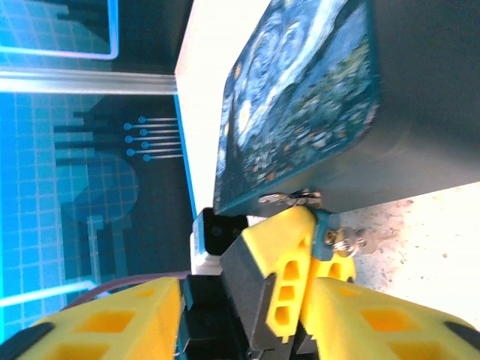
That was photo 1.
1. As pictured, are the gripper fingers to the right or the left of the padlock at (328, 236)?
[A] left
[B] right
A
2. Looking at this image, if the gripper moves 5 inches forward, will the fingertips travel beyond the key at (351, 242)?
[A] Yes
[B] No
A
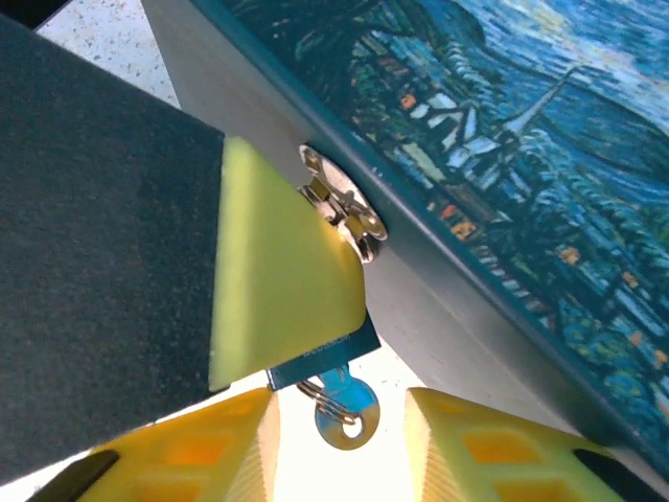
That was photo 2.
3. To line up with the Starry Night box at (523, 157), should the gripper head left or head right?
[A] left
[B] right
B
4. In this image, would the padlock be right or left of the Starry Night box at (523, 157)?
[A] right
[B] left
B
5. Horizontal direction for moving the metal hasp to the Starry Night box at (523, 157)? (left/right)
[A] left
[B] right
B
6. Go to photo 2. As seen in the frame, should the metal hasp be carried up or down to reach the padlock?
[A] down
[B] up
A
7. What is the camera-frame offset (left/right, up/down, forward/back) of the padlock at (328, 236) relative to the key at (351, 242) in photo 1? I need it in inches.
0.4 inches left, 0.1 inches up and 0.0 inches forward
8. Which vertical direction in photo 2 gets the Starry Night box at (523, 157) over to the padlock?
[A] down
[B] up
A
